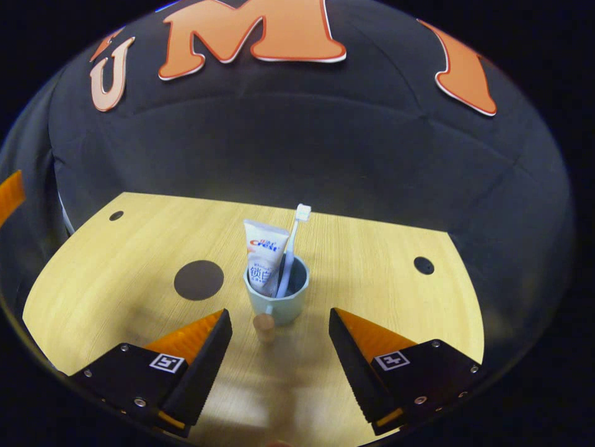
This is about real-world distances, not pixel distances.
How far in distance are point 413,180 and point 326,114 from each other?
235mm

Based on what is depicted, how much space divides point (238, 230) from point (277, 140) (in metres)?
0.239

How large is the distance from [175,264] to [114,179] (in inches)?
24.65

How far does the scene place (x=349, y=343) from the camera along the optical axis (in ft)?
0.309

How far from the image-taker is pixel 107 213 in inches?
18.06

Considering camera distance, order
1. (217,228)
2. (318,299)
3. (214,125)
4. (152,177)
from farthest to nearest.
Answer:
(152,177), (217,228), (214,125), (318,299)

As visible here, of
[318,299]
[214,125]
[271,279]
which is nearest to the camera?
[271,279]

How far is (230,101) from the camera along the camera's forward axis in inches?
11.91

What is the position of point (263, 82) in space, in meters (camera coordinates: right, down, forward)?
(-0.051, -0.287, 0.268)

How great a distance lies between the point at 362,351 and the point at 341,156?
0.368 m

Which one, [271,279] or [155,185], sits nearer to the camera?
[271,279]

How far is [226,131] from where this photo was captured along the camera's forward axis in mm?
358

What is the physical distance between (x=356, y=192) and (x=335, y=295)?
25.5 centimetres

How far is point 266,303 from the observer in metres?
0.201

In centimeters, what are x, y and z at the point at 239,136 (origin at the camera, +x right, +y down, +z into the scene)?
(-11.6, -20.8, 36.5)

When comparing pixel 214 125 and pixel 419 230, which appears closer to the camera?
pixel 214 125

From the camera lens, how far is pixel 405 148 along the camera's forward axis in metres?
0.319

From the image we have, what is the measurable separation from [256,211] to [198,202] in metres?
0.191

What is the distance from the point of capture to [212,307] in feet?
0.858

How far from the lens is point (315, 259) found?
0.378 meters

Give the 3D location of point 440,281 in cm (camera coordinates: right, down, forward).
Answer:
(31.1, 13.5, 32.6)

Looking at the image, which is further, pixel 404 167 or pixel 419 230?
pixel 419 230

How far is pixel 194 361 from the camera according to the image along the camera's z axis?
67mm
